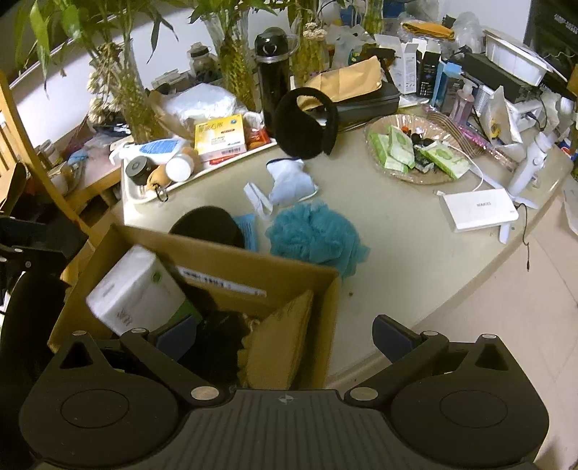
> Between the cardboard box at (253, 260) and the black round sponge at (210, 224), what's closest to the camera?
the cardboard box
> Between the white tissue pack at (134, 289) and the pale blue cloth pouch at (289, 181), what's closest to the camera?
the white tissue pack
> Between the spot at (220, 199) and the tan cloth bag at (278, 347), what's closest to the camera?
the tan cloth bag at (278, 347)
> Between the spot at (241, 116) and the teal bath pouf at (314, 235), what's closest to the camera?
the teal bath pouf at (314, 235)
